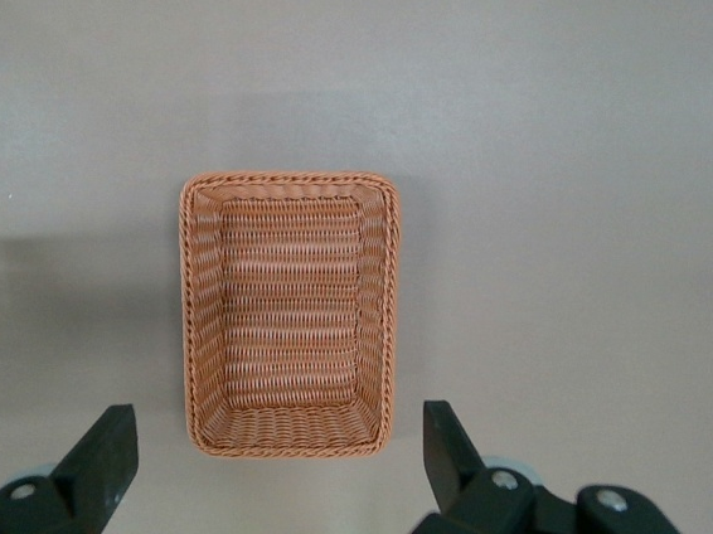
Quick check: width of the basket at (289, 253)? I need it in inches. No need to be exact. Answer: Just about 10 inches.
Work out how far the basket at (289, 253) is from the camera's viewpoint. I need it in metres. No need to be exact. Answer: Maybe 0.60 metres.
